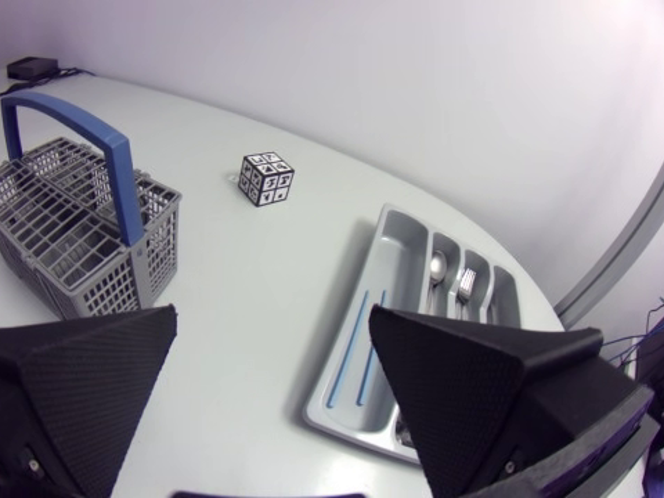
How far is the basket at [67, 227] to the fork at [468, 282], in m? 0.552 metres
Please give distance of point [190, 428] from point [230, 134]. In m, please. 0.574 metres
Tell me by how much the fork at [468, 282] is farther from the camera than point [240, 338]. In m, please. 0.175 metres
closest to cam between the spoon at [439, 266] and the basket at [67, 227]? The basket
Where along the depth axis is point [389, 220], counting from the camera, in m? 0.510 metres
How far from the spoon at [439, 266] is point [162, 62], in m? 0.833 metres
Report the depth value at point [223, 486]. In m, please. 0.209 metres
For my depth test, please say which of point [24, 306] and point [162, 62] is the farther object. Point [162, 62]
